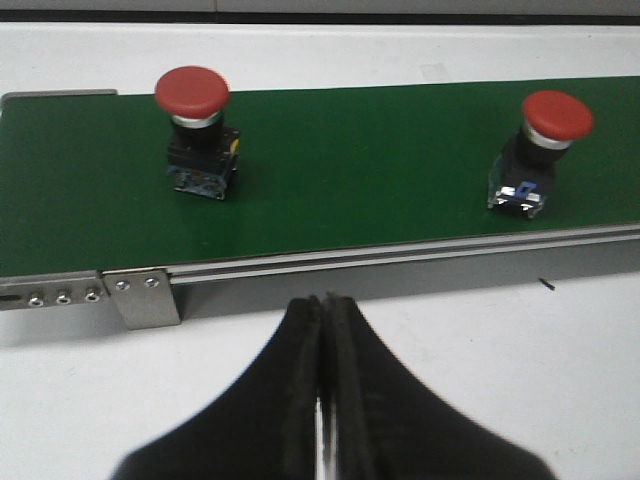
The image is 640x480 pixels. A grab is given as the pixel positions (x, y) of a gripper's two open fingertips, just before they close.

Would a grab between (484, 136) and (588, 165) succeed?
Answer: Yes

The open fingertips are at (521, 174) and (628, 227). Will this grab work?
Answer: No

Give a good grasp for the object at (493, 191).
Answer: [[488, 127], [585, 173]]

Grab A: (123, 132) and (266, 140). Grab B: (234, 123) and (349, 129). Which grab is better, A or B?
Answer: A

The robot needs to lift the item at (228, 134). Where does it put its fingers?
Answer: [[142, 134], [251, 124]]

